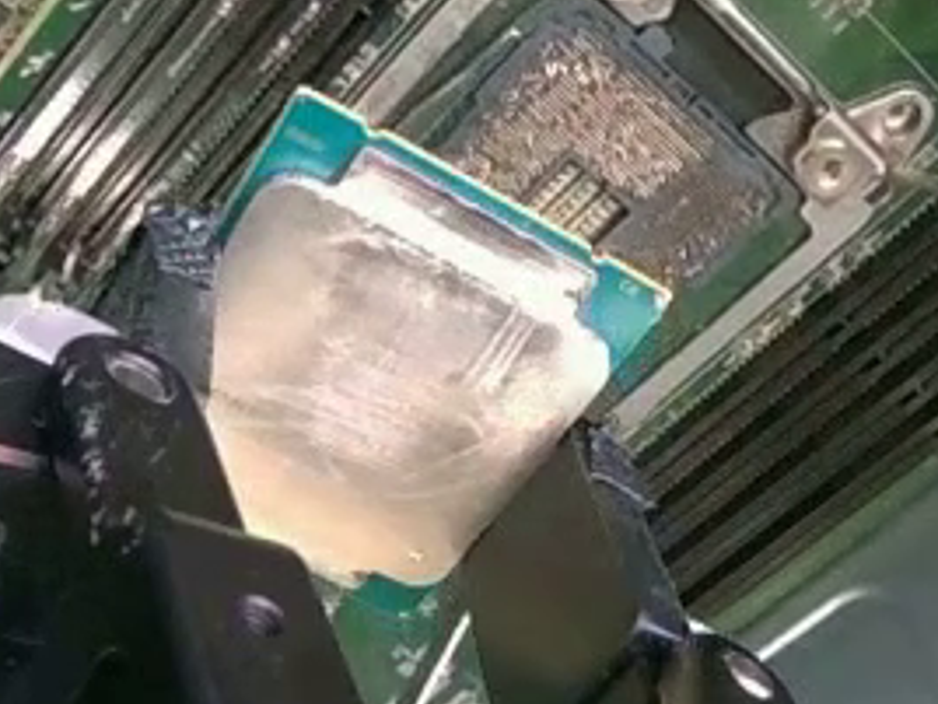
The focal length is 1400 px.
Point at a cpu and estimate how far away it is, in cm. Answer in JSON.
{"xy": [411, 359], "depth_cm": 14.4}
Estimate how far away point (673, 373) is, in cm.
23.8
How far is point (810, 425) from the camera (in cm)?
24.4
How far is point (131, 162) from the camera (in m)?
0.217
